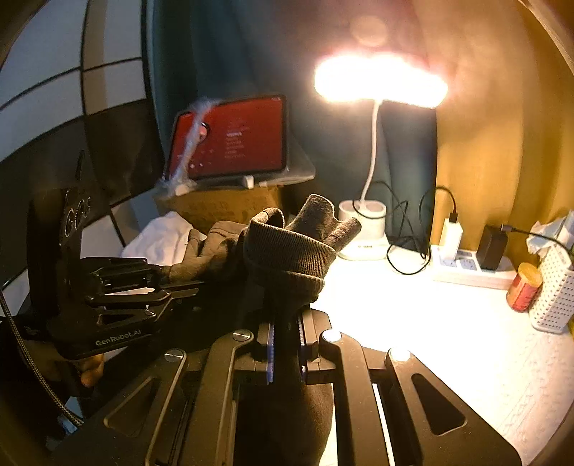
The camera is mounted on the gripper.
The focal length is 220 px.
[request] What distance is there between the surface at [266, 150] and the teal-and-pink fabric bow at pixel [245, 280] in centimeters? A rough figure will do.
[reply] not in the image
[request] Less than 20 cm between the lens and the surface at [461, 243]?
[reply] no
